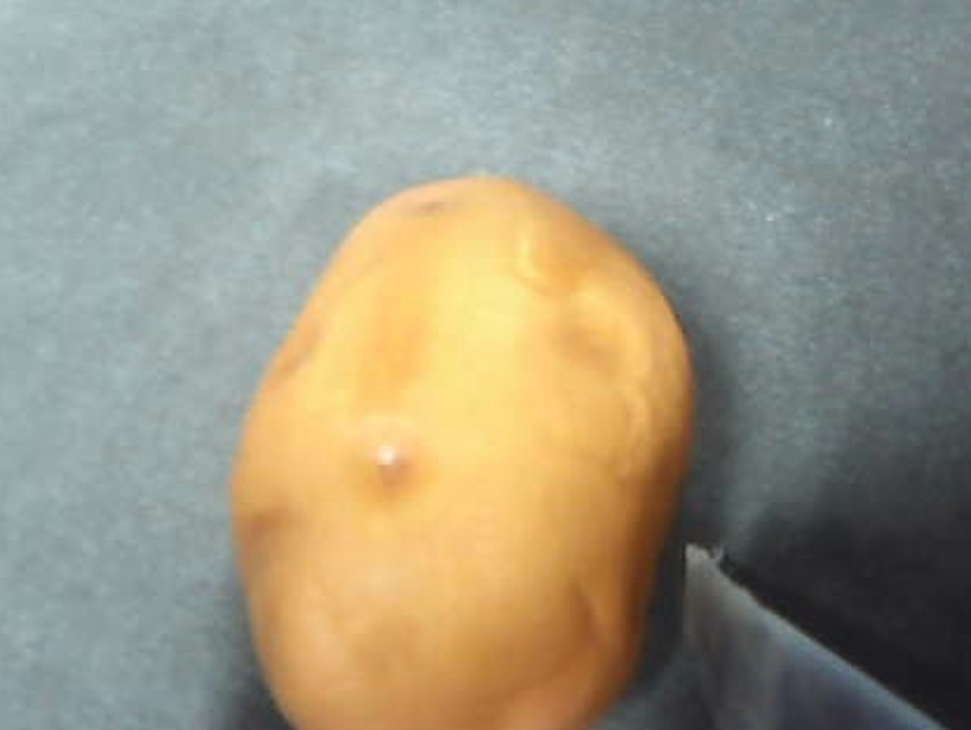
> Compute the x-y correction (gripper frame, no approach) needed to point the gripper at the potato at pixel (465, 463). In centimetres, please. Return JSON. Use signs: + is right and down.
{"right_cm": 1.4, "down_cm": -1.6}
